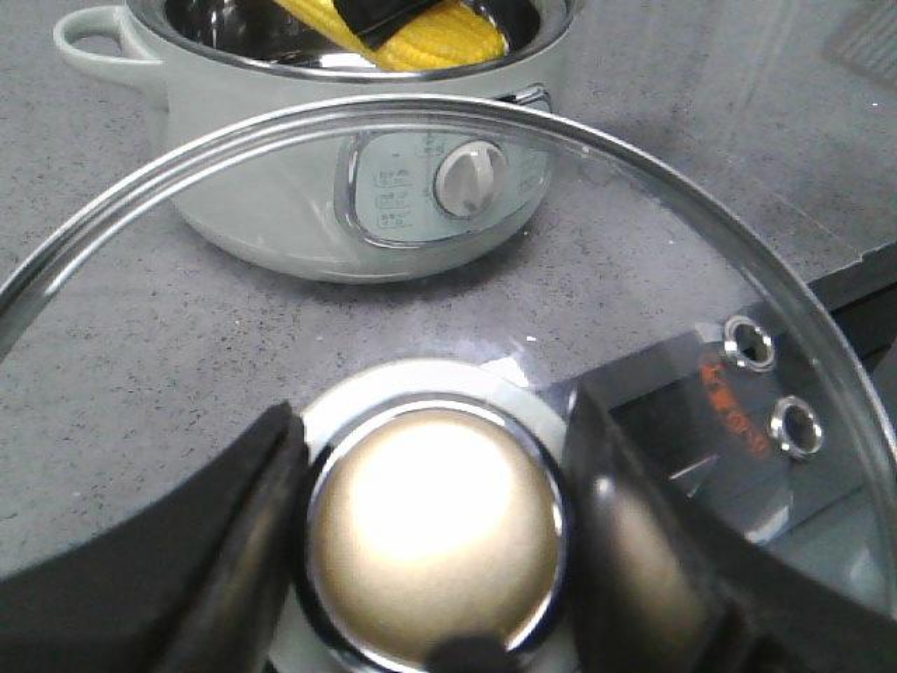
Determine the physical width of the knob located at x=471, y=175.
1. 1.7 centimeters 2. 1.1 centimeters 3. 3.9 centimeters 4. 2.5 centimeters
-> 3
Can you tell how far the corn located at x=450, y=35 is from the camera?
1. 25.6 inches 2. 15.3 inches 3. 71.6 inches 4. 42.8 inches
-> 2
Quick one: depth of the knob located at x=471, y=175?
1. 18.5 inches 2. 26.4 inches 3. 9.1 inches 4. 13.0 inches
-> 4
